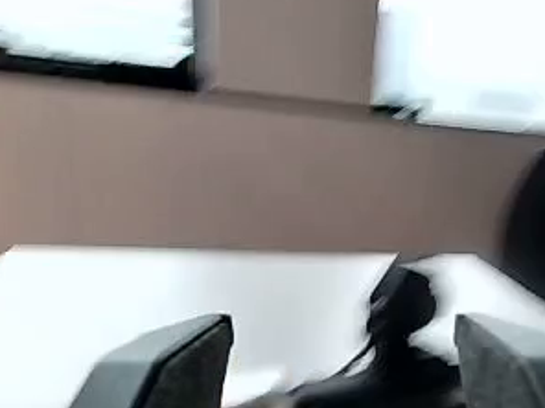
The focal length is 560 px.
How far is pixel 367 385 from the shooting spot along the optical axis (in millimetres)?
235

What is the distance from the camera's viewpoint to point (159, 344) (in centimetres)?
8.4

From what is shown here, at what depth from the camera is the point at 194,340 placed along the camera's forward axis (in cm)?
8.7

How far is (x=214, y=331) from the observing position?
3.70 inches

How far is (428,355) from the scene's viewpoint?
0.24 meters

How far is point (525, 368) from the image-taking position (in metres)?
0.07
